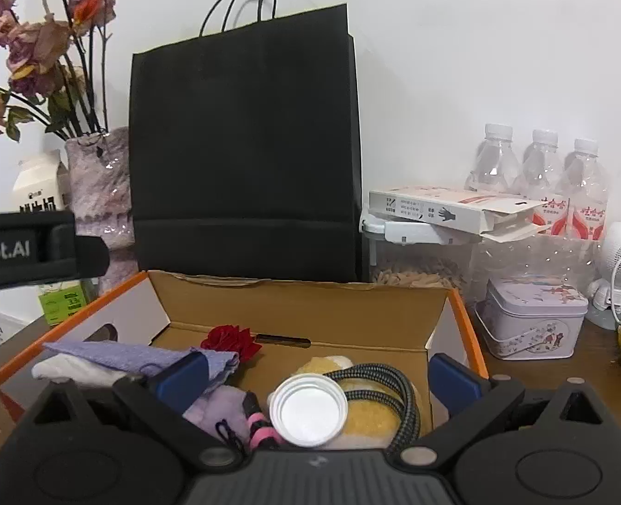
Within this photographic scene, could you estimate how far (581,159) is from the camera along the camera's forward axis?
0.307m

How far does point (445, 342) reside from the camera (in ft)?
0.855

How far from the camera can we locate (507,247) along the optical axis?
330 mm

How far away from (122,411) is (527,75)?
0.469 m

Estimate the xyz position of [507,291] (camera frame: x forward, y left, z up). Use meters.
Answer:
(0.294, -0.192, -0.036)

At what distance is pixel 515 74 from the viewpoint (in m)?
0.318

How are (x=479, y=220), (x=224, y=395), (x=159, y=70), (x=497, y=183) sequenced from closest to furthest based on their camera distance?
(x=224, y=395), (x=479, y=220), (x=159, y=70), (x=497, y=183)

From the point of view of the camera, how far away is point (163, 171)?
33.6cm

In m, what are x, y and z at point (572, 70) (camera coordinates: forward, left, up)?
(0.291, -0.325, 0.237)

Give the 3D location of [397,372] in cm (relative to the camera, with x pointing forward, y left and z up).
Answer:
(17.1, -4.6, -6.3)

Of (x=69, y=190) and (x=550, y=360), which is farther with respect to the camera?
(x=69, y=190)

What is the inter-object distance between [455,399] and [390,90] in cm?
36.1

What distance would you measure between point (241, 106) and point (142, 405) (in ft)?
0.947

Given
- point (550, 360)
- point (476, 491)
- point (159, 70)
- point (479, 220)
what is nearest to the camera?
point (476, 491)

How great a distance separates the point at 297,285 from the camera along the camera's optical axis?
320 mm

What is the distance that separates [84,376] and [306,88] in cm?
28.3

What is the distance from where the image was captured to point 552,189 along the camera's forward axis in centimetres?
32.8

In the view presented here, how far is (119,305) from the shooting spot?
30.9 centimetres

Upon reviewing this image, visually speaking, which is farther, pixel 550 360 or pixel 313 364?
pixel 550 360

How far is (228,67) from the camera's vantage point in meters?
0.291

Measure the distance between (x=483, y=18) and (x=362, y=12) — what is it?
0.149 m

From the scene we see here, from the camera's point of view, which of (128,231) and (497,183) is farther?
(128,231)

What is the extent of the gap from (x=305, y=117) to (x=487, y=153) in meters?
0.211
